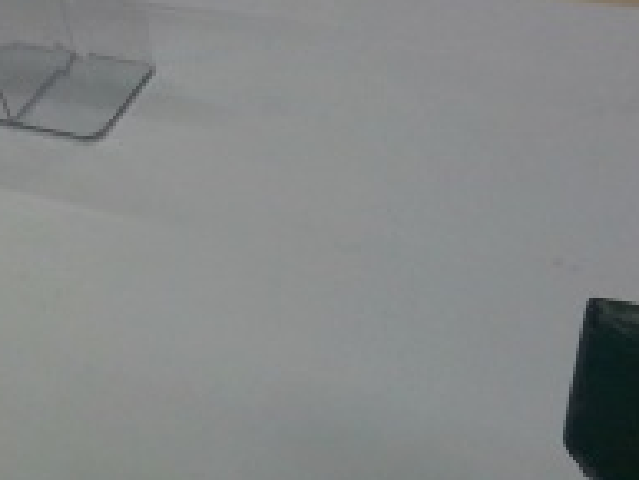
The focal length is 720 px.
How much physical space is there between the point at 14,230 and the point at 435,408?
0.527 ft

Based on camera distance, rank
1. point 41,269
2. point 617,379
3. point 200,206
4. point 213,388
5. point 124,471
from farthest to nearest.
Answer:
point 200,206
point 41,269
point 213,388
point 124,471
point 617,379

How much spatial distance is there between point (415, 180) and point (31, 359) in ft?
0.498

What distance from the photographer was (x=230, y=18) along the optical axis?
0.356 m

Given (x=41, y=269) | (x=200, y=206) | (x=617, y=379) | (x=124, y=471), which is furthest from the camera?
(x=200, y=206)

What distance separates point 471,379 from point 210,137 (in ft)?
0.467

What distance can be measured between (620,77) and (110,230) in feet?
0.708

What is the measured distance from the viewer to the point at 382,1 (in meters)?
0.366

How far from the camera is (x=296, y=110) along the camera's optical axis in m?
0.306

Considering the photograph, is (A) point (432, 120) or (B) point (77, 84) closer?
(B) point (77, 84)

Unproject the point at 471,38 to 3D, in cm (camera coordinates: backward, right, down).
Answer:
(-34.4, 6.5, -8.9)

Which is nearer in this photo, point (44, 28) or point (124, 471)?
point (124, 471)

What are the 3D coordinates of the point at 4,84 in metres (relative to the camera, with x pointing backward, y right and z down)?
(-0.279, -0.127, -0.064)

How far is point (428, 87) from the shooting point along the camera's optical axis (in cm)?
31.8

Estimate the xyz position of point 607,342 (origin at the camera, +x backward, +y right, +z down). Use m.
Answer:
(-0.084, 0.030, 0.011)

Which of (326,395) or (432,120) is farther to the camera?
(432,120)

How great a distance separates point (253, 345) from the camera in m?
0.223

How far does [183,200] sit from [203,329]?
62mm

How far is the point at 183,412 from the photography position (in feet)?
0.675

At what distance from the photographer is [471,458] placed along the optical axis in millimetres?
201

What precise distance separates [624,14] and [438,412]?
0.758ft

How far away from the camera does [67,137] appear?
0.293 meters

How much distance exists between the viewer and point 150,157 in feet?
0.934
